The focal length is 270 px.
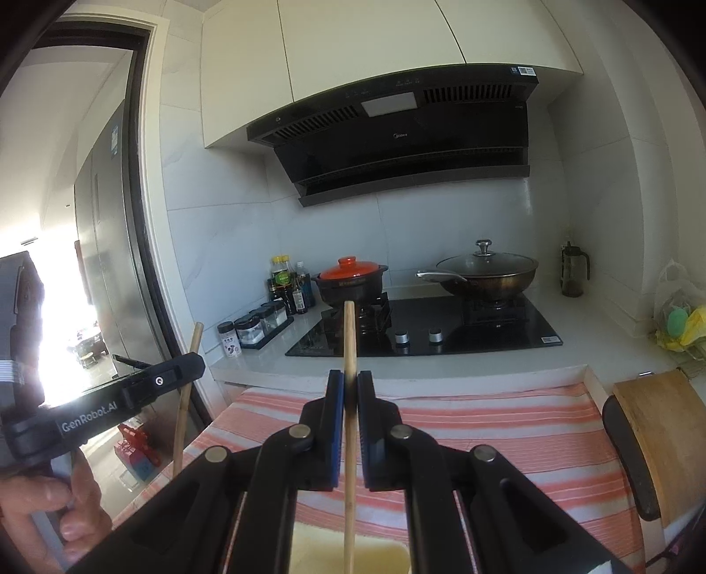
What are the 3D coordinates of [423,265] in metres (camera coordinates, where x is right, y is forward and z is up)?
(0.299, 1.041, 0.160)

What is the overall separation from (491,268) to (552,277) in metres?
0.493

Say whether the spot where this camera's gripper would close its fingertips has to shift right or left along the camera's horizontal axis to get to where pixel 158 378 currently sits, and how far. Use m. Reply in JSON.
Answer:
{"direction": "left", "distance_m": 0.119}

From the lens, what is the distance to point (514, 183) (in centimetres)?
81.1

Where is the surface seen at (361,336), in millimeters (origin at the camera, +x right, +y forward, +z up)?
(38, 793, -92)

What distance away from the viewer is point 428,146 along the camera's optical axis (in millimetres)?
753

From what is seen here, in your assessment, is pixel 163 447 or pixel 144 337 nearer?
pixel 144 337

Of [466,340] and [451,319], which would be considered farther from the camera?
[451,319]

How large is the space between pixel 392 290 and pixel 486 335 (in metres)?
0.524

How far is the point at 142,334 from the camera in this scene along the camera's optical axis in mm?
801

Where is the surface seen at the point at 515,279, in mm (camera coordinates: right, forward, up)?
(426, 598, 67)

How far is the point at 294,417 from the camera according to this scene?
571mm

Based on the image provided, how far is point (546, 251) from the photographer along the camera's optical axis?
838mm

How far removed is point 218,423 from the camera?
570 millimetres

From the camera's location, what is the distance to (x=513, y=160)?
0.708 meters

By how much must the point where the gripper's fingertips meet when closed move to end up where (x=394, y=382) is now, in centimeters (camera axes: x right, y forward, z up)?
(9.8, 43.7, -13.0)

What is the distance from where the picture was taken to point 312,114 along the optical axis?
640 millimetres

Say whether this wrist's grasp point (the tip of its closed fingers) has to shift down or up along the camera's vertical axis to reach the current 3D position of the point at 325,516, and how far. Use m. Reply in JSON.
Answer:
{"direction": "down", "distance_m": 0.282}

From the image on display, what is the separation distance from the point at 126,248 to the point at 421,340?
0.995 m

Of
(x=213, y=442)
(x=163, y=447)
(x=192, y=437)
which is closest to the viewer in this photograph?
(x=213, y=442)

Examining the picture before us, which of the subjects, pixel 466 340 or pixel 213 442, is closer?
pixel 213 442

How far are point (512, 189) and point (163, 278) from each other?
1.215 meters

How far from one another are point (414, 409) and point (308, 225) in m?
0.887

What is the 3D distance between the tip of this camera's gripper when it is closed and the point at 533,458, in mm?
417

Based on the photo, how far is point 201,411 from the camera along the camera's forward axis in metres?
0.778

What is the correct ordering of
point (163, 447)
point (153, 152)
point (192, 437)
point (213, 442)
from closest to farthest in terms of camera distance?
point (213, 442) < point (153, 152) < point (192, 437) < point (163, 447)

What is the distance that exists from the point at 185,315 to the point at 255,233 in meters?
0.488
